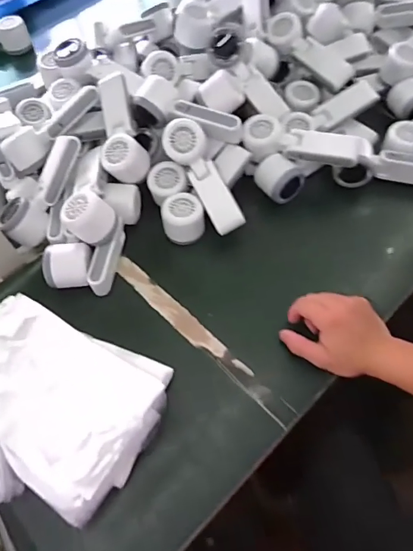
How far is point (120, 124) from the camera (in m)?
0.601
